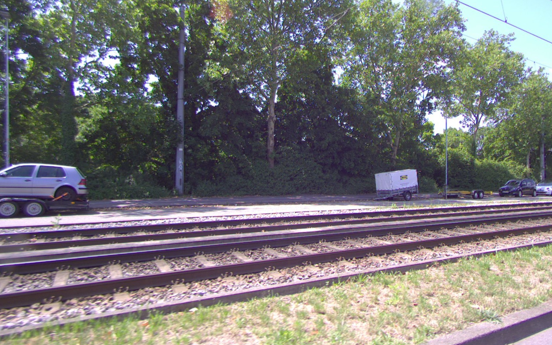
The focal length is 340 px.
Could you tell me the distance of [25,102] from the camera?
72.4 ft

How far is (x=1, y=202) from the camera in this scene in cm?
1248

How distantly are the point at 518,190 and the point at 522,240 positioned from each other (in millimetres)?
27716

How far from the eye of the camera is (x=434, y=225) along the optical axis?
921 centimetres

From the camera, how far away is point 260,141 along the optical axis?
23.9 m

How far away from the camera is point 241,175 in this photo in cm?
2327

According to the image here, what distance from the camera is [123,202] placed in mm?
16415

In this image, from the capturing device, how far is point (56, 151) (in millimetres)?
21113

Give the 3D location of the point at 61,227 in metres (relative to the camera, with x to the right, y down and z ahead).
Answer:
(-4.82, 1.20, 8.13)

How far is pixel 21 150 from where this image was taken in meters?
22.9

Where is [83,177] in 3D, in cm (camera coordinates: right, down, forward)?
(-754, 20, 1412)

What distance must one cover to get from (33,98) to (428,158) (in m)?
34.0

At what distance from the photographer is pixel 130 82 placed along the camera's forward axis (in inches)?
850

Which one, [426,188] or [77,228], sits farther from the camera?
[426,188]

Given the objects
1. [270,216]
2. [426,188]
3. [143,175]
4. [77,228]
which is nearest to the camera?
[77,228]

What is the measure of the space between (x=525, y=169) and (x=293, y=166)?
112 ft

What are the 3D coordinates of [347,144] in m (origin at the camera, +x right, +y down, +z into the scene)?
(5.98, -2.26, 28.50)

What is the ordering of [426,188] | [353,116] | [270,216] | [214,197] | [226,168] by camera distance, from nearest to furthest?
1. [270,216]
2. [214,197]
3. [226,168]
4. [353,116]
5. [426,188]

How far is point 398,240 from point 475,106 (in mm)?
34143

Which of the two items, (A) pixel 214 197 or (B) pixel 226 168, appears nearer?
(A) pixel 214 197

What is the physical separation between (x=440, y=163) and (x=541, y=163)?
22.5m

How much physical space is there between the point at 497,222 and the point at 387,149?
65.2 feet

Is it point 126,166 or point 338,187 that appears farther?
point 338,187
